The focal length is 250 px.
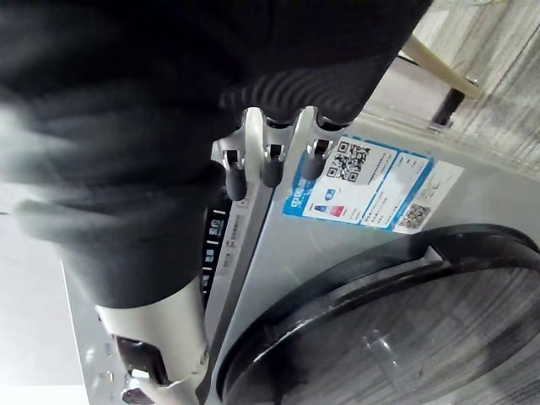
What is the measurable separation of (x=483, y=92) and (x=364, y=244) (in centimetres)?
71.9

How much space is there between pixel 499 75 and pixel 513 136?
0.16 meters

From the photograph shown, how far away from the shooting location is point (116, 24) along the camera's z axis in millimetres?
32

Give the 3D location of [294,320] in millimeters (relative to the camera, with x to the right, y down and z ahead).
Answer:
(28, 98, 231)

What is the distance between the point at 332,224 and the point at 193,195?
16.4cm

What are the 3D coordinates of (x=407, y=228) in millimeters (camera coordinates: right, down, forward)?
(125, 14, 221)

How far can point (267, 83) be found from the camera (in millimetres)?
61

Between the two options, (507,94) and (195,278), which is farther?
(507,94)

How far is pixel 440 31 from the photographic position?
2.550ft

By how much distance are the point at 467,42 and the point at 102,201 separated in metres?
0.99

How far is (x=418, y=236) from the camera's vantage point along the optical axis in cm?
22.9

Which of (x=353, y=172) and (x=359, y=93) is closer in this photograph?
(x=359, y=93)

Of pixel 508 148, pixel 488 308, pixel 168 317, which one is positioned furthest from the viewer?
pixel 508 148

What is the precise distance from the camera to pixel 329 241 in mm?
210

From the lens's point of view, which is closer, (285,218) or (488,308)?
(285,218)

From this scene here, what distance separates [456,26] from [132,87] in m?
1.04

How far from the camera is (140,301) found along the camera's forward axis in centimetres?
6.0

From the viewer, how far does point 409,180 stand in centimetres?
19.7

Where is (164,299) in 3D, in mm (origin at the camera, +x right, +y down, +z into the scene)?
(-24, 21, 62)

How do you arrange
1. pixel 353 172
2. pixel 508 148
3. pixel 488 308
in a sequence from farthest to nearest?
pixel 508 148, pixel 488 308, pixel 353 172

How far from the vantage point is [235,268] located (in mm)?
204

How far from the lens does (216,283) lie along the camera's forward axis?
20.8 cm

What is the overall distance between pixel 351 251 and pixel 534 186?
18.7cm
